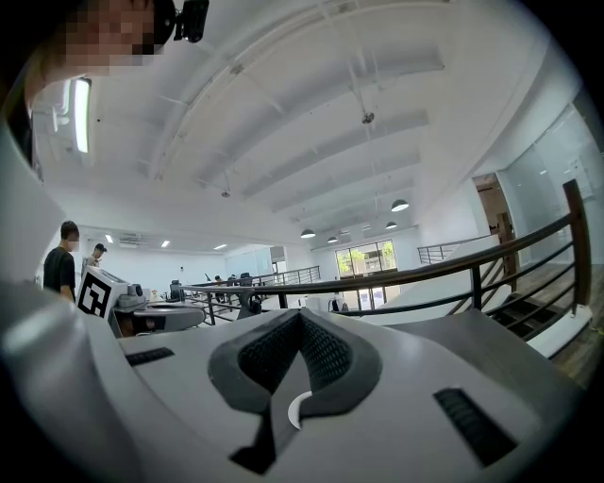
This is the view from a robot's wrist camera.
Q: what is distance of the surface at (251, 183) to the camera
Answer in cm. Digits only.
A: 428.6
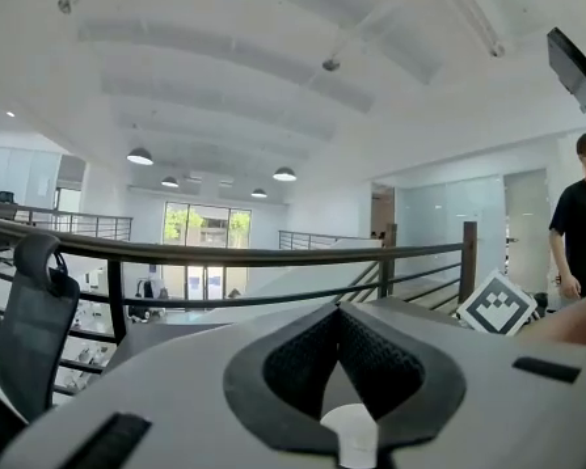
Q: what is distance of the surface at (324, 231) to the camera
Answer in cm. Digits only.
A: 575.4
